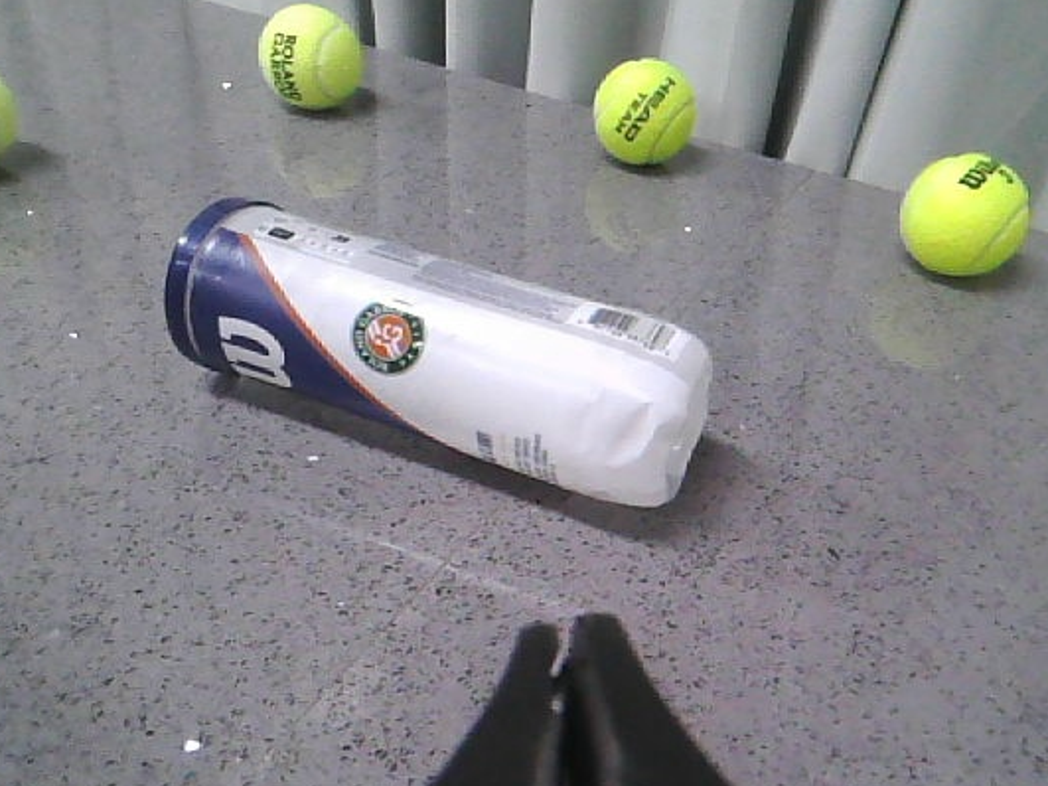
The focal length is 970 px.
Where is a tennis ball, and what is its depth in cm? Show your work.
Position in the image: (966, 204)
Endpoints: (965, 155), (965, 275)
Apparent size = 275 - 155 = 120 px
Actual size ≈ 6.5 cm
Distance = focal length · actual size / apparent size = 970 · 6.5 / 120 = 52.5 cm
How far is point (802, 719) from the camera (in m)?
0.316
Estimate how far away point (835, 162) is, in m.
0.668
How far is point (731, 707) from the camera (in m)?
0.318
